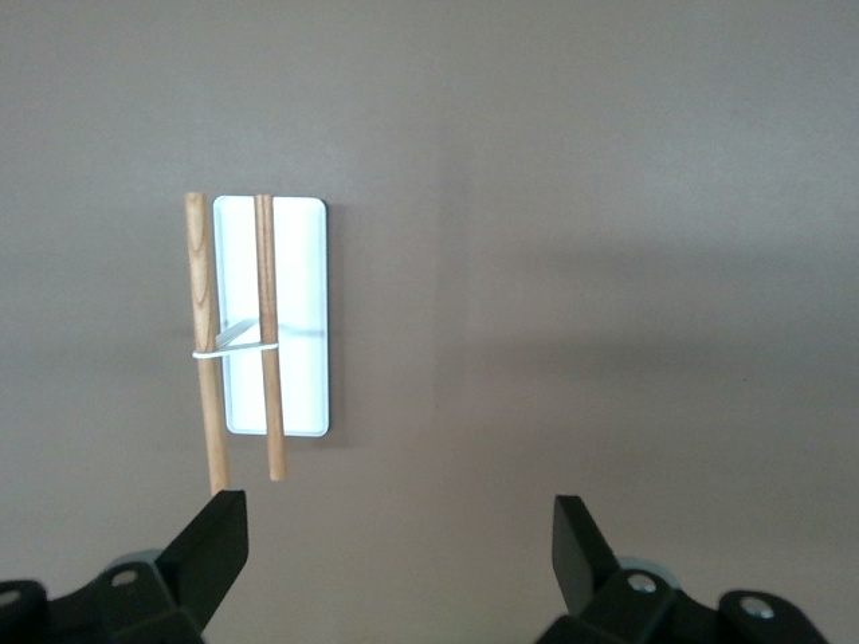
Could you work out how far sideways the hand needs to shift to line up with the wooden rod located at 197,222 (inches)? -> left 6.4
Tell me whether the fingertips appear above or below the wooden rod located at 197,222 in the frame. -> below
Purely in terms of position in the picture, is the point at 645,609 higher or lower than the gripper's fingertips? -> lower
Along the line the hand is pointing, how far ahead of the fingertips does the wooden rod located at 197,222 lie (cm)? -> 22.3
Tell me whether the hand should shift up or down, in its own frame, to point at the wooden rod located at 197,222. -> up
